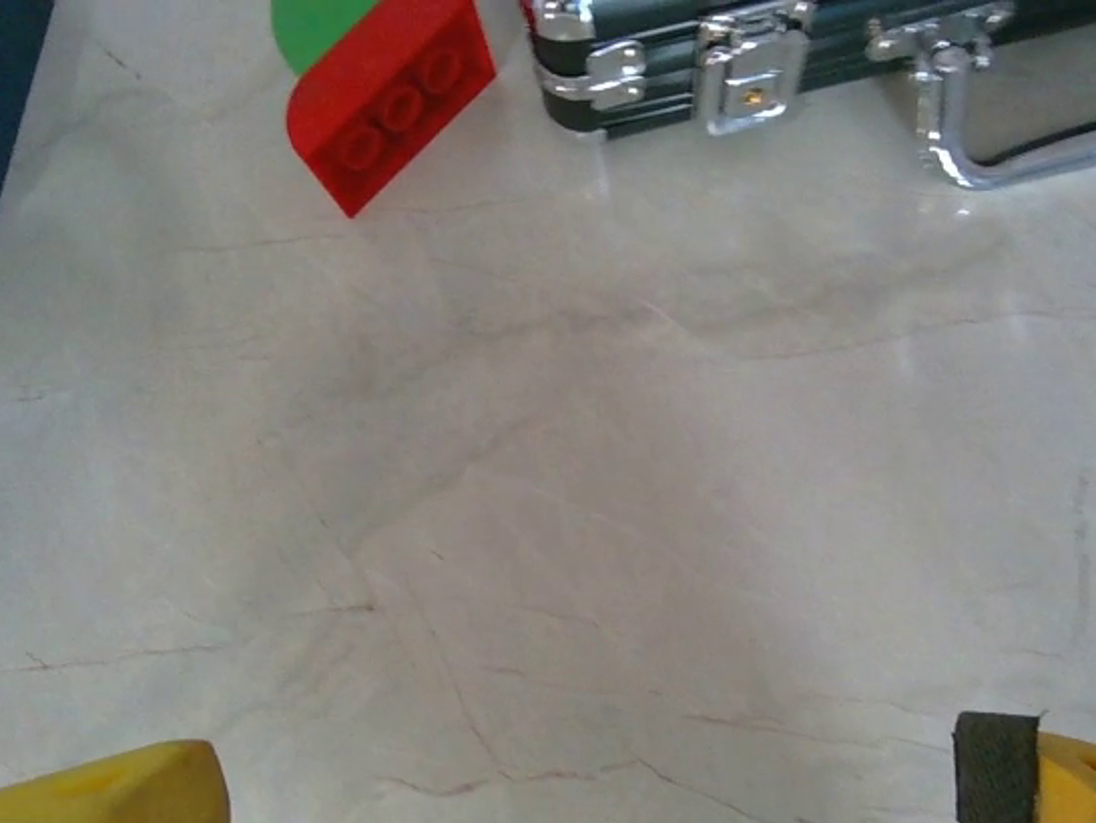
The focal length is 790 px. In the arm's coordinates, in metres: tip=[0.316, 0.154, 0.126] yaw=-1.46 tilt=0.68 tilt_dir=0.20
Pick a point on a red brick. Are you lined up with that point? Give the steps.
Red brick: pixel (386, 91)
Where the gripper would land if it went straight down: (630, 716)
Offset right in the picture ≈ -0.061 m
Offset up in the picture ≈ 0.165 m
Picture right, in the arm's axes = (cos(yaw), sin(yaw)) = (cos(-1.46), sin(-1.46)) = (0.111, -0.994)
Picture up, in the arm's axes = (-sin(yaw), cos(yaw)) = (0.994, 0.111)
Move = offset right · picture right + offset up · picture up = -0.061 · (0.111, -0.994) + 0.165 · (0.994, 0.111) = (0.157, 0.079) m
Goal = tip + move = (0.316, 0.154) + (0.157, 0.079) = (0.473, 0.233) m
Length of the move = √(0.157² + 0.079²) = 0.176 m
Lined up (within 0.02 m)? 0.176 ≥ 0.02, so no
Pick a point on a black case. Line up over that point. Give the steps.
Black case: pixel (637, 41)
Where the gripper would land if it went straight down: (630, 716)
Offset right in the picture ≈ 0.007 m
Offset up in the picture ≈ 0.155 m
Picture right, in the arm's axes = (cos(yaw), sin(yaw)) = (cos(-1.46), sin(-1.46)) = (0.111, -0.994)
Picture up, in the arm's axes = (-sin(yaw), cos(yaw)) = (0.994, 0.111)
Move = offset right · picture right + offset up · picture up = 0.007 · (0.111, -0.994) + 0.155 · (0.994, 0.111) = (0.155, 0.010) m
Goal = tip + move = (0.316, 0.154) + (0.155, 0.010) = (0.471, 0.164) m
Length of the move = √(0.155² + 0.010²) = 0.155 m
Lined up before moving (within 0.02 m)? 0.155 ≥ 0.02, so no
